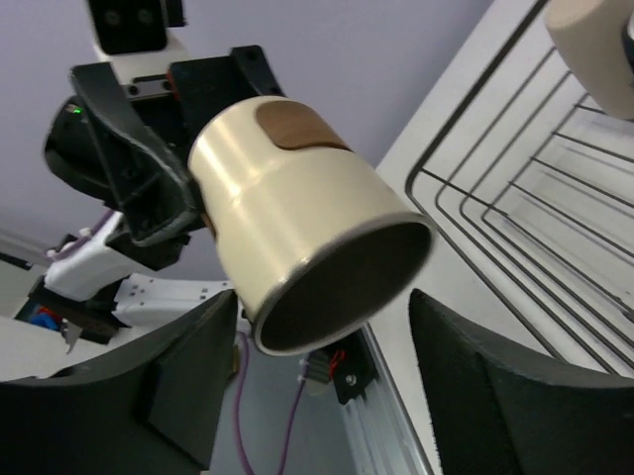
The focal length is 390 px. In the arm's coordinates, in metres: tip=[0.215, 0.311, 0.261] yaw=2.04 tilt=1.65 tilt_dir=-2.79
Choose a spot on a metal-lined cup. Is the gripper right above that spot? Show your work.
Metal-lined cup: at (320, 242)
Going straight down, the gripper lands at: (321, 290)
Error right in the image ≈ 0.030 m
Error up in the image ≈ -0.013 m (measured parallel to the ground, though from here the point appears above the landing spot)
Image right, in the arm's axes = (cos(yaw), sin(yaw)) = (cos(2.04), sin(2.04)) = (-0.452, 0.892)
Image up, in the arm's axes = (-sin(yaw), cos(yaw)) = (-0.892, -0.452)
Move = error right × image right + error up × image up = 0.030 × (-0.452, 0.892) + (-0.013) × (-0.892, -0.452) = (-0.002, 0.033) m
Target = tip + move = (0.215, 0.311) + (-0.002, 0.033) = (0.213, 0.344) m
Length of the move = √((-0.002)² + 0.033²) = 0.033 m
Lined up (within 0.02 m)? 0.033 ≥ 0.02, so no
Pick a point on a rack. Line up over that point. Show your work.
Rack: at (529, 193)
Going straight down, the gripper lands at: (321, 290)
Error right in the image ≈ 0.030 m
Error up in the image ≈ 0.225 m
Image right, in the arm's axes = (cos(yaw), sin(yaw)) = (cos(2.04), sin(2.04)) = (-0.452, 0.892)
Image up, in the arm's axes = (-sin(yaw), cos(yaw)) = (-0.892, -0.452)
Move = error right × image right + error up × image up = 0.030 × (-0.452, 0.892) + 0.225 × (-0.892, -0.452) = (-0.214, -0.075) m
Target = tip + move = (0.215, 0.311) + (-0.214, -0.075) = (0.001, 0.236) m
Length of the move = √((-0.214)² + (-0.075)²) = 0.227 m
Lined up before moving (within 0.02 m)? 0.227 ≥ 0.02, so no
